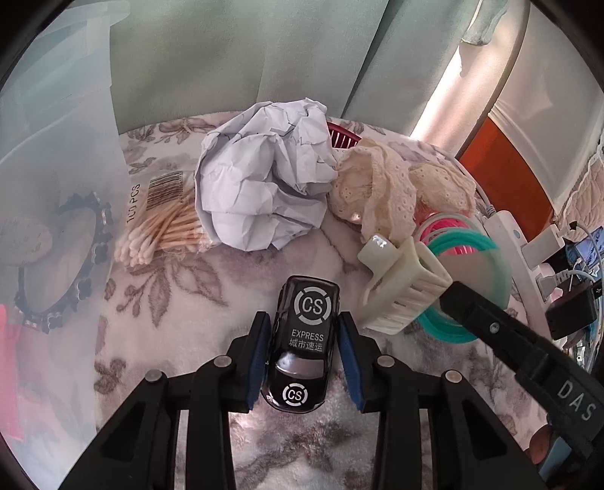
The glossy black toy car seen at x=305, y=339 has a width of 1 in.
The estimated depth of the plush grey floral blanket seen at x=170, y=302 from the camera is 5 in.
